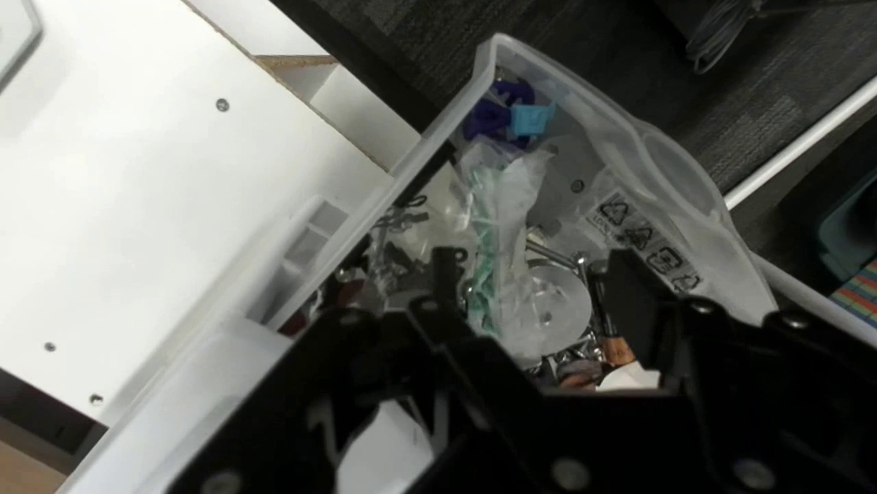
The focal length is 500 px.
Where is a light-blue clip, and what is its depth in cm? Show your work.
Pixel: (531, 119)
Endpoints: (511, 121), (547, 121)
Size in pixels = 547 - 511 = 36 px
Physical size ≈ 1.4 cm
Depth = focal length * physical size / size in pixels = 500 * 1.4 / 36 = 19.4 cm
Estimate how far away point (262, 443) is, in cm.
8.0
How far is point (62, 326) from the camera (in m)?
0.356
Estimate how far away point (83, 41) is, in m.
0.287
